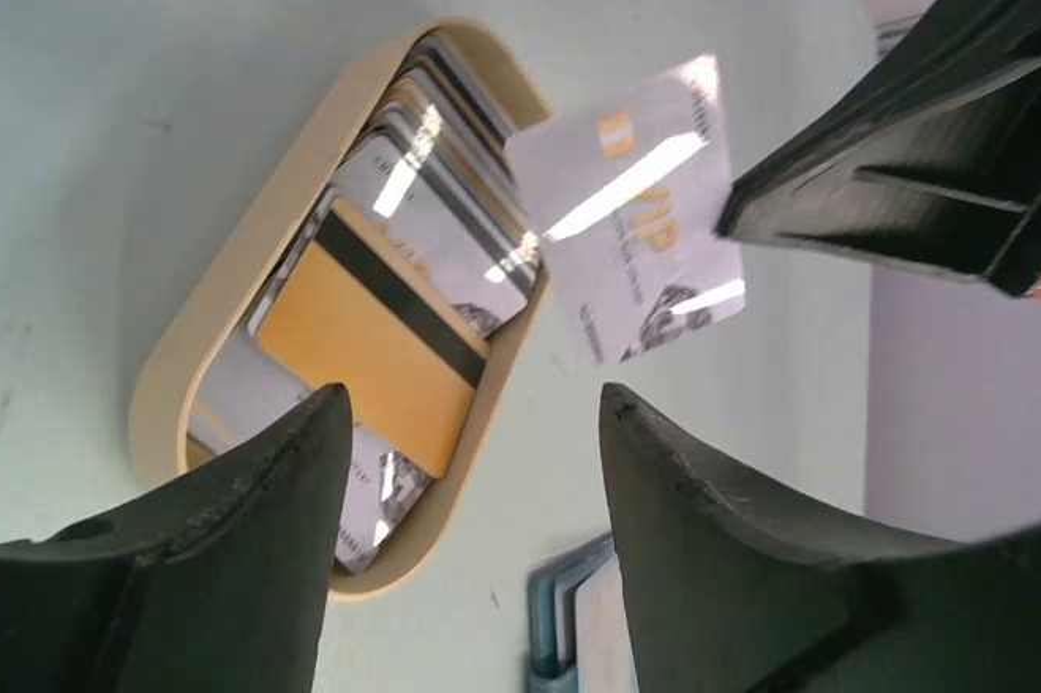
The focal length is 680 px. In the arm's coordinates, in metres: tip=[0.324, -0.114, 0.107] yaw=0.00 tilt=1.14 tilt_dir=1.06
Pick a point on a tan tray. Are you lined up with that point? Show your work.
Tan tray: at (214, 307)
Going straight down, the gripper lands at: (249, 380)
Error right in the picture ≈ -0.026 m
Error up in the picture ≈ 0.022 m
Picture right, in the arm's axes = (cos(yaw), sin(yaw)) = (cos(0.00), sin(0.00)) = (1.000, 0.000)
Picture up, in the arm's axes = (-sin(yaw), cos(yaw)) = (0.000, 1.000)
Move = error right × picture right + error up × picture up = -0.026 × (1.000, 0.000) + 0.022 × (0.000, 1.000) = (-0.026, 0.022) m
New position = tip + move = (0.324, -0.114) + (-0.026, 0.022) = (0.298, -0.092) m
Distance to move = √((-0.026)² + 0.022²) = 0.034 m
Lined up (within 0.02 m)? 0.034 ≥ 0.02, so no
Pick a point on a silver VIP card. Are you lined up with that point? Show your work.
Silver VIP card: at (623, 172)
Going straight down, the gripper lands at: (249, 380)
Error right in the picture ≈ 0.038 m
Error up in the picture ≈ 0.054 m
Picture right, in the arm's axes = (cos(yaw), sin(yaw)) = (cos(0.00), sin(0.00)) = (1.000, 0.000)
Picture up, in the arm's axes = (-sin(yaw), cos(yaw)) = (0.000, 1.000)
Move = error right × picture right + error up × picture up = 0.038 × (1.000, 0.000) + 0.054 × (0.000, 1.000) = (0.038, 0.054) m
New position = tip + move = (0.324, -0.114) + (0.038, 0.054) = (0.362, -0.060) m
Distance to move = √(0.038² + 0.054²) = 0.066 m
Lined up (within 0.02 m)? 0.066 ≥ 0.02, so no
